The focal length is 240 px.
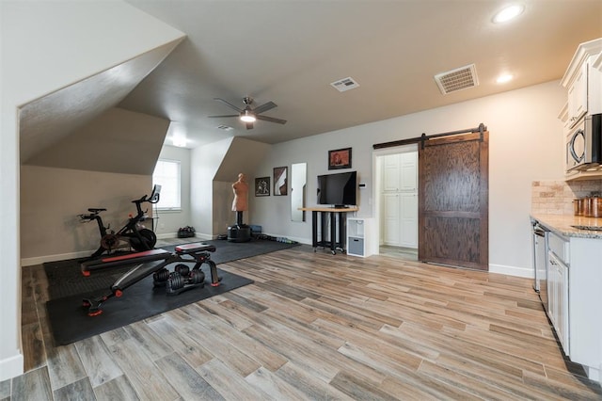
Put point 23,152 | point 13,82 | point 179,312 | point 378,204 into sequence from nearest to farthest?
point 13,82 < point 179,312 < point 23,152 < point 378,204

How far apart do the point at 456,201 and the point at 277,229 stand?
4.48 m

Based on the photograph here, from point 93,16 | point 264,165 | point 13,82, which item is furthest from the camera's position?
point 264,165

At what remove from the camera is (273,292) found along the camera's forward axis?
9.93 ft

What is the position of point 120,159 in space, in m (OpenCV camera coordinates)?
(-3.83, -0.87, 5.14)

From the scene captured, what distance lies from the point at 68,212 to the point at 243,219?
13.2 ft

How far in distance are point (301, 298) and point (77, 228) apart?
198 inches

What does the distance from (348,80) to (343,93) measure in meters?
0.40

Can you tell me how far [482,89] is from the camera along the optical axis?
361 centimetres

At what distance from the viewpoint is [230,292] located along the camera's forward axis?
3.02m

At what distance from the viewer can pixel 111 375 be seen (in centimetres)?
161

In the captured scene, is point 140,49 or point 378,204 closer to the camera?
point 140,49

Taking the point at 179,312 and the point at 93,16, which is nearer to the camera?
the point at 93,16

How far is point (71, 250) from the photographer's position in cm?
485

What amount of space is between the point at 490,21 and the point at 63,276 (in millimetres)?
6255

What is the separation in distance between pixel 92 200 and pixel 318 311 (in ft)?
17.6

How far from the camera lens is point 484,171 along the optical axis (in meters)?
3.83

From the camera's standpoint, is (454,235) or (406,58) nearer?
(406,58)

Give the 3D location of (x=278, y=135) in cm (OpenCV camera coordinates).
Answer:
(-55, -164, 605)

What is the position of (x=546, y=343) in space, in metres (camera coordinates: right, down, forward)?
(1.98, 1.15, 1.95)

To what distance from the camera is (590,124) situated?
2135 mm

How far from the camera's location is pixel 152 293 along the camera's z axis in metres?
3.02

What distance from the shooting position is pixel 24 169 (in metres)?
4.40
